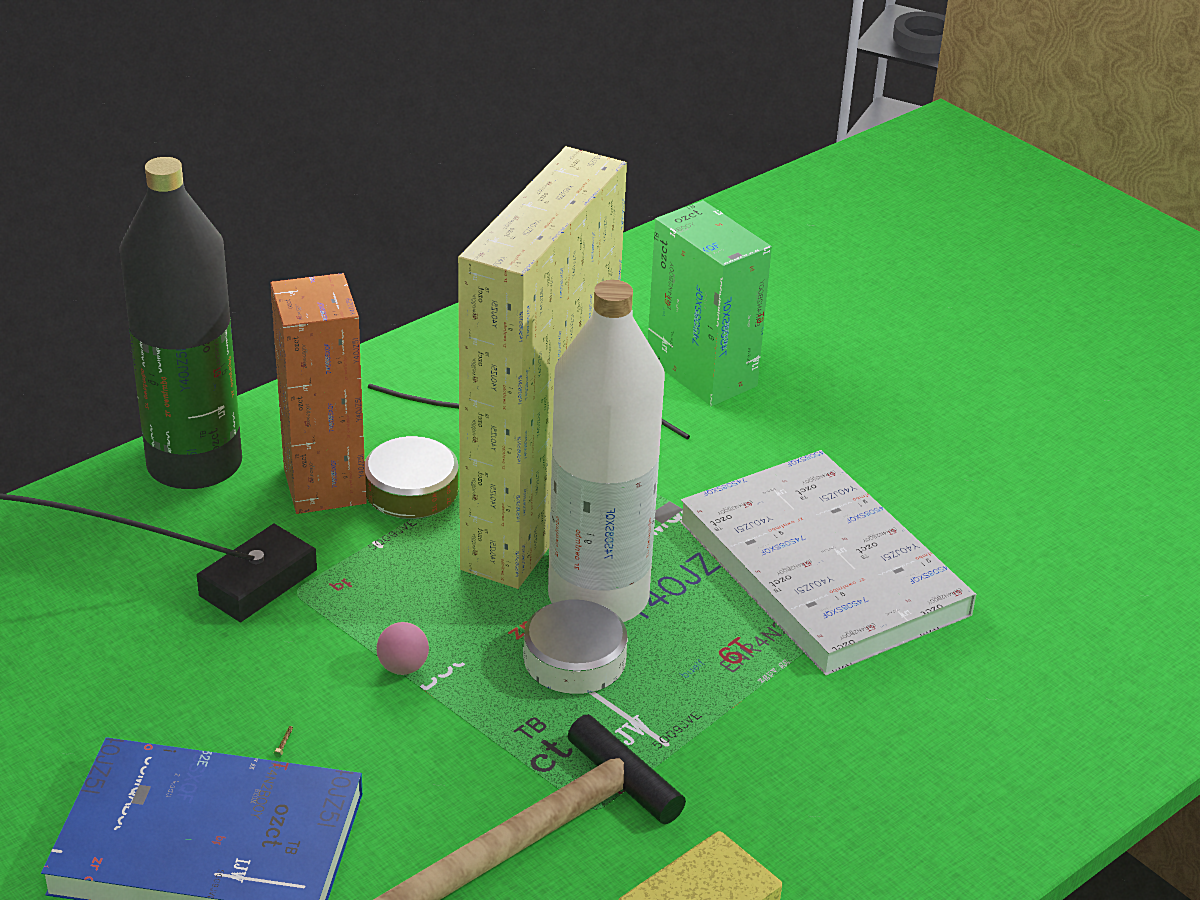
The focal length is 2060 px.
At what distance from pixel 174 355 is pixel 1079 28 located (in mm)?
1127

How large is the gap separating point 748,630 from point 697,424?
292mm

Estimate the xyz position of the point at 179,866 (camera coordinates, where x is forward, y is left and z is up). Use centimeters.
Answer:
(149.1, 30.5, -30.2)

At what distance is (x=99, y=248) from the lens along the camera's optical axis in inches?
152.97

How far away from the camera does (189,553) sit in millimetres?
1802

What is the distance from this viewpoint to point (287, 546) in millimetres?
1770

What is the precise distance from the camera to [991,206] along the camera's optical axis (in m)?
2.324

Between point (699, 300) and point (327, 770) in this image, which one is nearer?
point (327, 770)

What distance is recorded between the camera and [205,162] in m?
4.153

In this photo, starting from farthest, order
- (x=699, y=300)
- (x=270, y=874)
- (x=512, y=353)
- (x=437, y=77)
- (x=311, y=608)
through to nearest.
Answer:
1. (x=437, y=77)
2. (x=699, y=300)
3. (x=311, y=608)
4. (x=512, y=353)
5. (x=270, y=874)

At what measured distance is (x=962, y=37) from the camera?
245.9cm

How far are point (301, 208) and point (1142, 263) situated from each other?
2156mm

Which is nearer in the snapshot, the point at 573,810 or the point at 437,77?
the point at 573,810

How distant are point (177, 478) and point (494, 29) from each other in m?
2.976

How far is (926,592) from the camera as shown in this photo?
175.7cm

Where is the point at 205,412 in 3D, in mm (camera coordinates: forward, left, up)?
(1826, 350, 33)

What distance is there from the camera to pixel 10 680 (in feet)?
5.478

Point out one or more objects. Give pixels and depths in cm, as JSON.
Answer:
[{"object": "can", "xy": [575, 646], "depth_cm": 167.4}, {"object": "hammer", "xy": [551, 813], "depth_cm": 154.6}]
